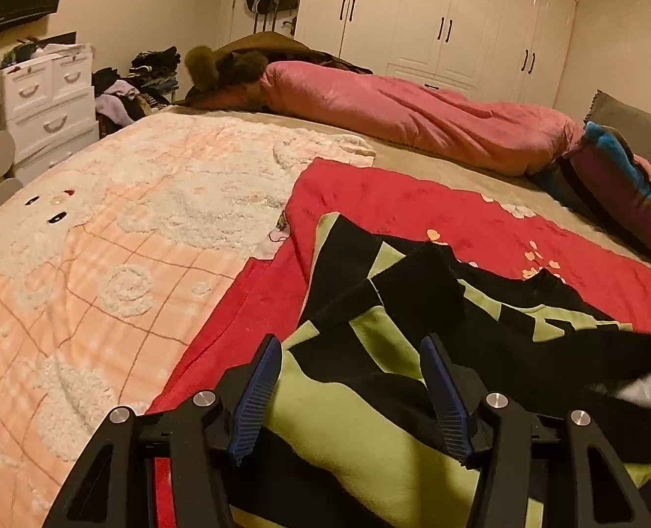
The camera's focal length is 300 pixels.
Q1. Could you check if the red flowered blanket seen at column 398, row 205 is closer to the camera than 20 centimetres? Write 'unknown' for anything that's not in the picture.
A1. No

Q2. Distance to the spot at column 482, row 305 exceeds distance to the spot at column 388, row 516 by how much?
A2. 15.2 centimetres

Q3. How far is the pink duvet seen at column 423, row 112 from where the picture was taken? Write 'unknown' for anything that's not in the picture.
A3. 66.5 centimetres

